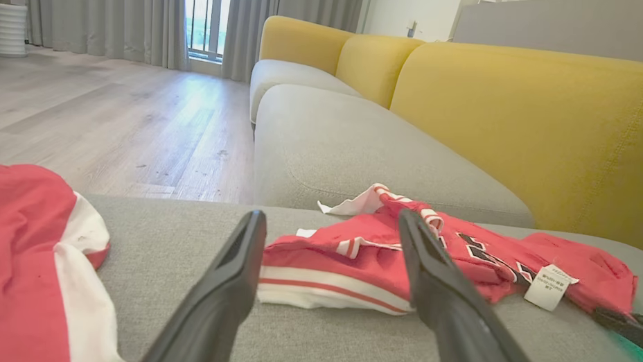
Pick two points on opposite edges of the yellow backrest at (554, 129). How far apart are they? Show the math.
True size: about 41.2 cm
Edges: (535, 221), (571, 54)
Size in the image = sqrt((571 - 535)^2 + (221 - 54)^2) = 171 px
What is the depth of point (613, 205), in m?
0.67
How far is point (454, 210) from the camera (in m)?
0.64
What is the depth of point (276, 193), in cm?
62.2
